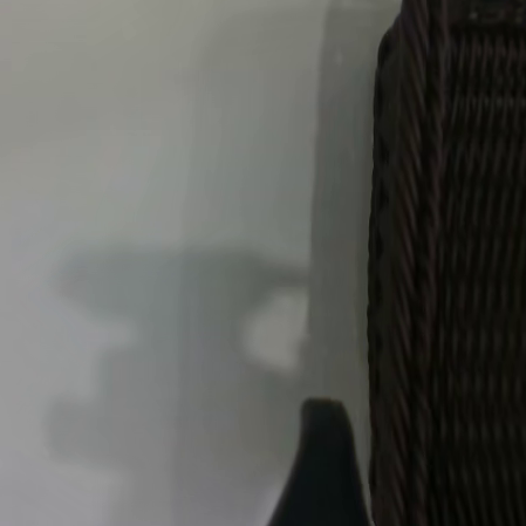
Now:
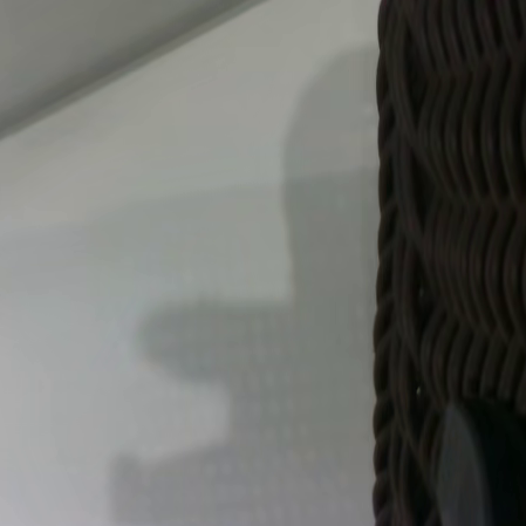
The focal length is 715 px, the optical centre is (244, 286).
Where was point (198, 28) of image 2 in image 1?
out of view
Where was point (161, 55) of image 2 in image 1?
out of view
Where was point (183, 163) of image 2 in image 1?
out of view
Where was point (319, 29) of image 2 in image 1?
out of view
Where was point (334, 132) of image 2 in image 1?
out of view
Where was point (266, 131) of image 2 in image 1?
out of view
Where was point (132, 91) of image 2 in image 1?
out of view
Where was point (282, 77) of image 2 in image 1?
out of view
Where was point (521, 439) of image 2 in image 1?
on the gripper
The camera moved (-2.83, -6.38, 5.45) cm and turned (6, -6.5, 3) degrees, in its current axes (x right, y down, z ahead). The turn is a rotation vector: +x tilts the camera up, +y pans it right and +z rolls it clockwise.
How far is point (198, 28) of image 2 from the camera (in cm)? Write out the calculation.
In image 1: out of view, so can't triangulate
Depth ≈ 34.6 cm
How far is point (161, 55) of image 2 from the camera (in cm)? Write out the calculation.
In image 1: out of view, so can't triangulate
Depth ≈ 34.5 cm
